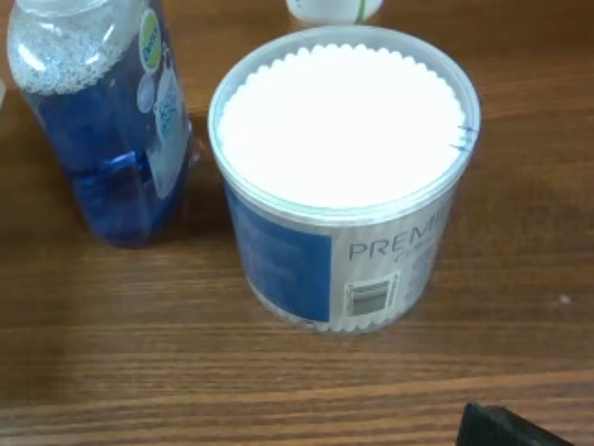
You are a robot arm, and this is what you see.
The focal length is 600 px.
Seen from the camera, which is farther off, the surface at x=185, y=415 or the surface at x=300, y=243?
a) the surface at x=300, y=243
b) the surface at x=185, y=415
b) the surface at x=185, y=415
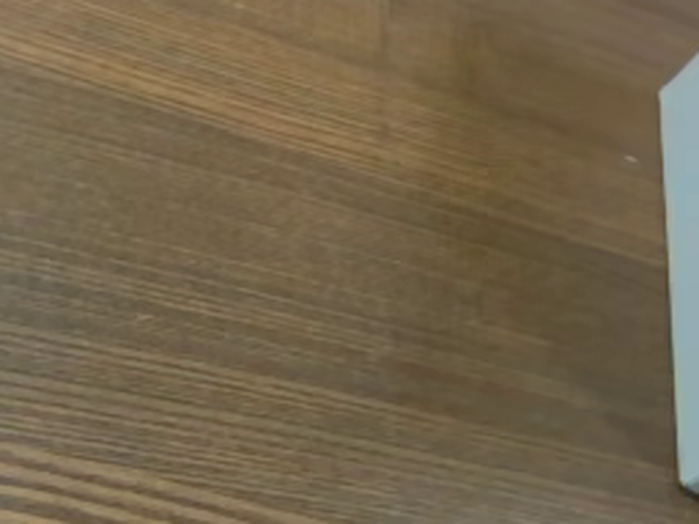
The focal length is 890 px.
Seen from the camera, which is farther off, the surface at x=333, y=53 or the surface at x=533, y=492?
a) the surface at x=333, y=53
b) the surface at x=533, y=492
a) the surface at x=333, y=53
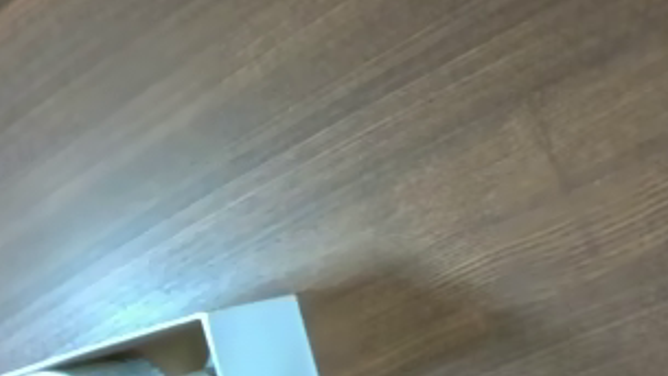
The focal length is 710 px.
Seen from the camera, which is farther off, the surface at x=196, y=16 or the surface at x=609, y=368?
a) the surface at x=196, y=16
b) the surface at x=609, y=368
a) the surface at x=196, y=16
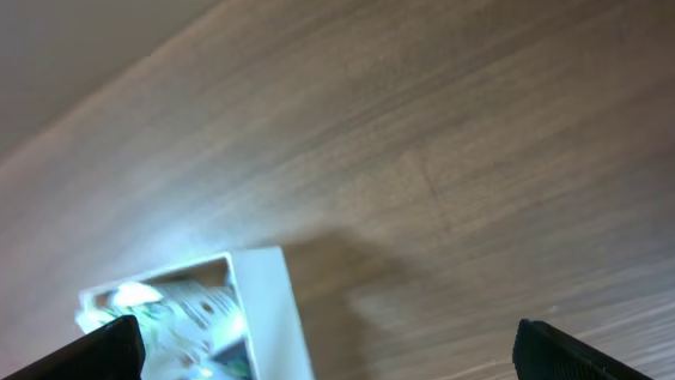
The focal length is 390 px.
Seen from the camera, which is farther off, the surface at x=72, y=248 or the surface at x=579, y=371?
a) the surface at x=579, y=371
b) the surface at x=72, y=248
b) the surface at x=72, y=248
